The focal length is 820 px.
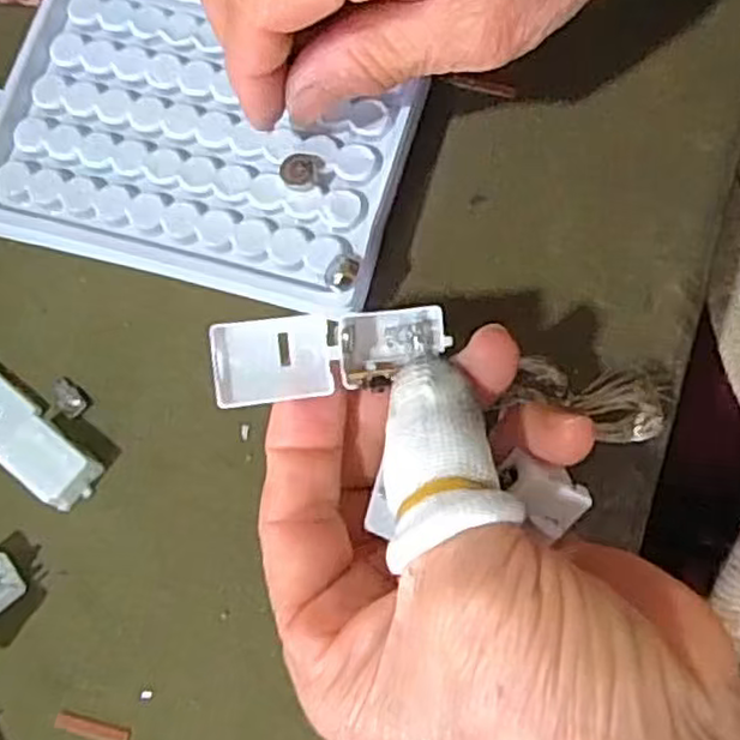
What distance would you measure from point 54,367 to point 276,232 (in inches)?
3.39

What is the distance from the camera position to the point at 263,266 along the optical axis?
0.249 metres

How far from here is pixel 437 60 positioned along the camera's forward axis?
0.208 m

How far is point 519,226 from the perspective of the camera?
0.867 ft

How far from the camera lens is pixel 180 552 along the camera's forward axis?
0.816 ft

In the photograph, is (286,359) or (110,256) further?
(110,256)

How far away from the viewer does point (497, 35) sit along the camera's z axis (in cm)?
20.0

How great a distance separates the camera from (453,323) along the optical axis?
0.259 meters

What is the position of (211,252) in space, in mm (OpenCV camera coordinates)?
(-49, -36, 251)

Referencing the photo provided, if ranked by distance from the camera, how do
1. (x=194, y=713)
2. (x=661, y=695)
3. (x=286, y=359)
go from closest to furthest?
(x=661, y=695)
(x=286, y=359)
(x=194, y=713)

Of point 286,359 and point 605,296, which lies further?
point 605,296

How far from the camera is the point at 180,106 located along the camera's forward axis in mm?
260

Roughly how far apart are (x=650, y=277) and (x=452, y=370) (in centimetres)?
10.3

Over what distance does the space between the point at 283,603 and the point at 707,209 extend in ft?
0.594

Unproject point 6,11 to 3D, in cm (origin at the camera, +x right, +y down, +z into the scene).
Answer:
(-13.4, -13.2, 29.8)

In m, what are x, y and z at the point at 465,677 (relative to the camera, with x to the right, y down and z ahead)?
(0.018, 0.058, 0.156)

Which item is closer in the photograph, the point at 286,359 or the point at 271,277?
the point at 286,359

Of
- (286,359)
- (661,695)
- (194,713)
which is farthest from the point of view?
(194,713)

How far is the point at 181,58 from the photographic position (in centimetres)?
26.4

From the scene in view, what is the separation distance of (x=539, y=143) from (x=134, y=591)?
192 mm

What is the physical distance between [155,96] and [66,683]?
0.182m

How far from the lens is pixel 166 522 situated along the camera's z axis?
9.89 inches

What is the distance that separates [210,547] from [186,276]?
0.274ft
